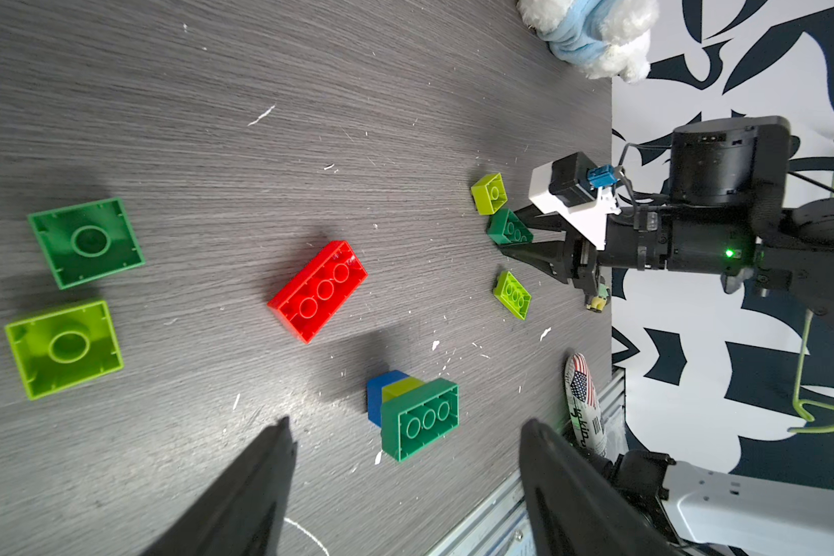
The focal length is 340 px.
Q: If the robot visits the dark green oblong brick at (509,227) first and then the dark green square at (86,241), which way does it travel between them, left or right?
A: left
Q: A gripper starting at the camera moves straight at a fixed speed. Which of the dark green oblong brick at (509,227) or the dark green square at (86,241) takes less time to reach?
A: the dark green square
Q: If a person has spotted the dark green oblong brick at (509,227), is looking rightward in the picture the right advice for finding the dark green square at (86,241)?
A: no
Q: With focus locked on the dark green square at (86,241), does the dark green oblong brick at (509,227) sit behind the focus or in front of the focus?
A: behind the focus
